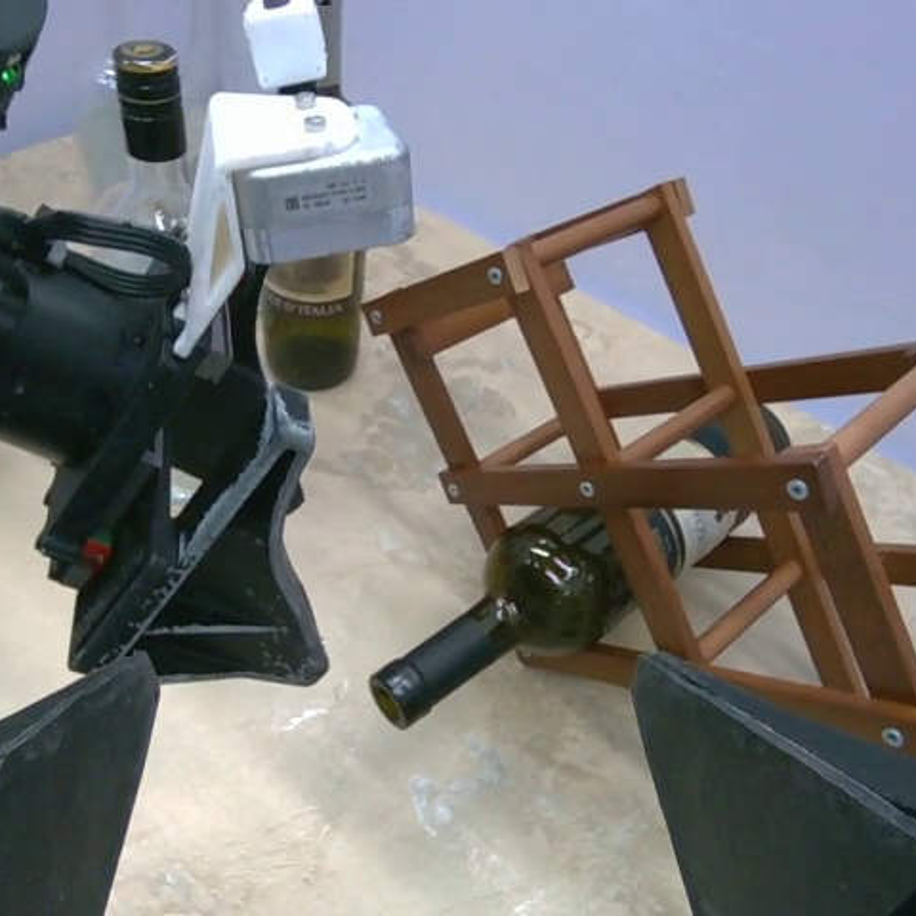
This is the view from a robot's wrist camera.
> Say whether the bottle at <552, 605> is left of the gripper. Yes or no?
No
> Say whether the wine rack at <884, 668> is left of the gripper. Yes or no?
No
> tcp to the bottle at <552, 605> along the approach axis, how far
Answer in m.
About 0.172 m
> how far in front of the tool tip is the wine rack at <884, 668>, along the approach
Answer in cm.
About 8.9 cm
